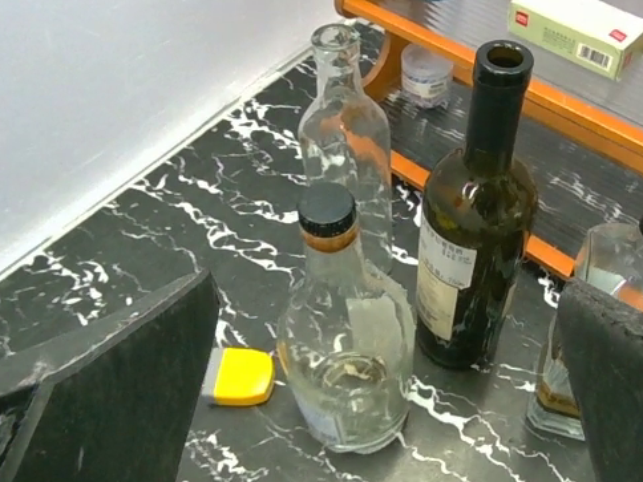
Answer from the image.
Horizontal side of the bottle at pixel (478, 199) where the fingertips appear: left
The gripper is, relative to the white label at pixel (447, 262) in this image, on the left.
